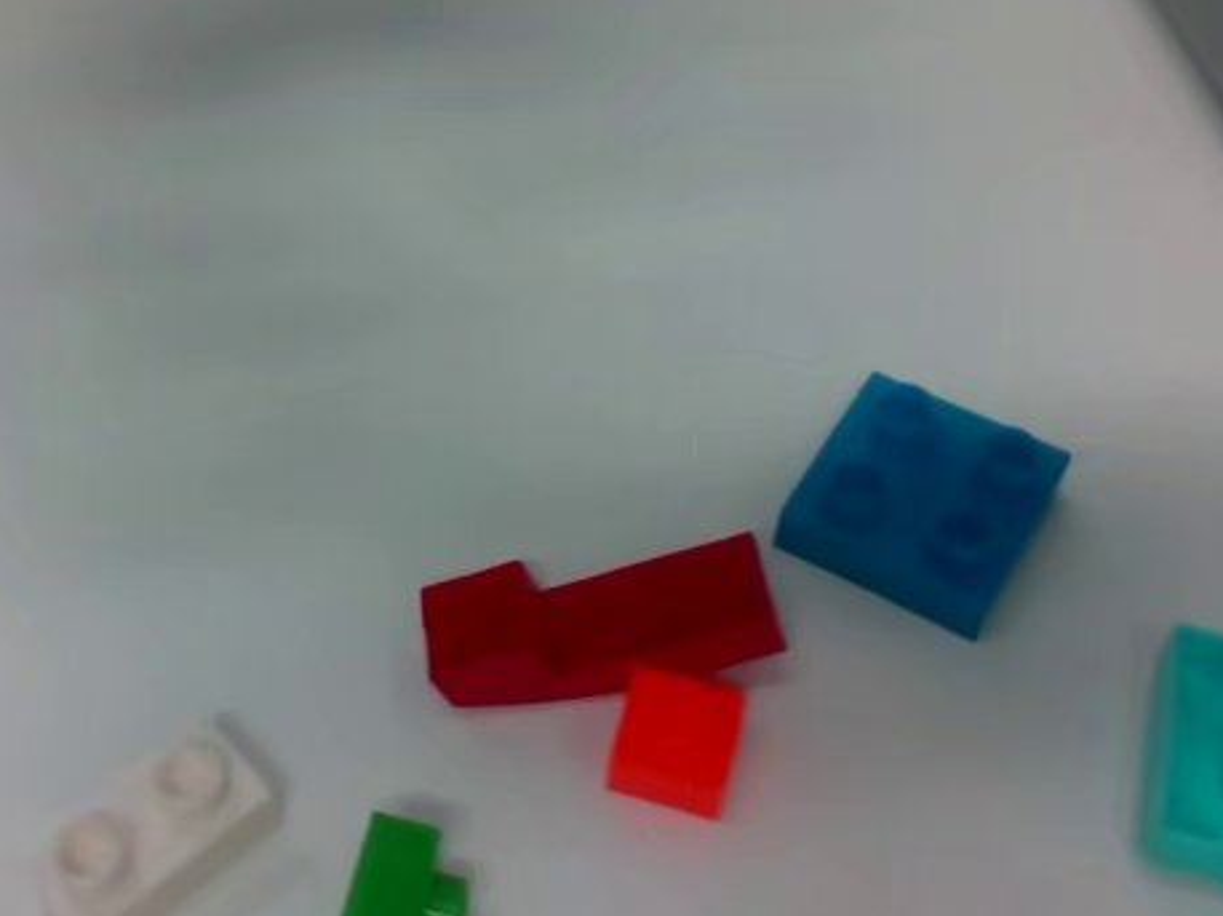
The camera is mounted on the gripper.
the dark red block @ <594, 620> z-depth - 23 centimeters.
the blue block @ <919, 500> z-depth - 23 centimeters.
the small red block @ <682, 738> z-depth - 22 centimeters.
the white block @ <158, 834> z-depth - 22 centimeters.
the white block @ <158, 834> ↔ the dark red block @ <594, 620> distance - 7 centimeters.
